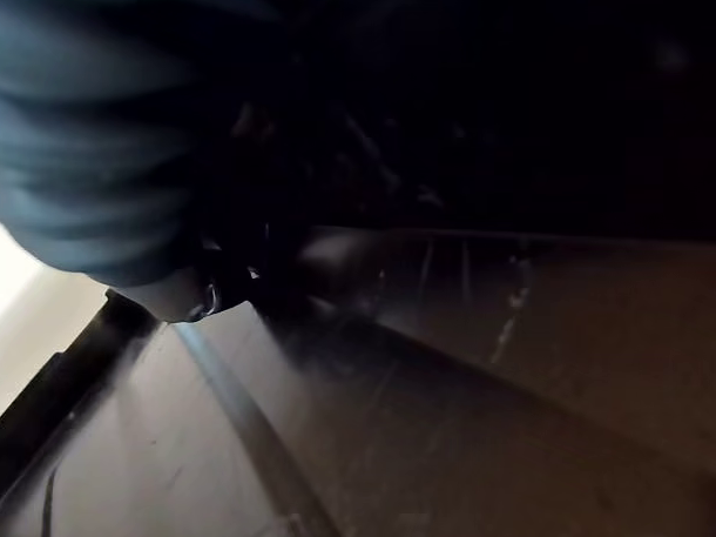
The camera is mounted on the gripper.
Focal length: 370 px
Pixel column 586, row 463 appears at a camera distance of 5.1 cm.
The distance from the camera to pixel column 389, row 349 is 8.4 cm.
The distance between the lens and pixel column 403, row 489 is 6.4 cm.
The real-world distance between pixel column 261, row 485 and pixel column 405, row 435 is approximately 4.0 cm.
The estimated depth of pixel column 405, row 435 from the camera is 7.0 cm.
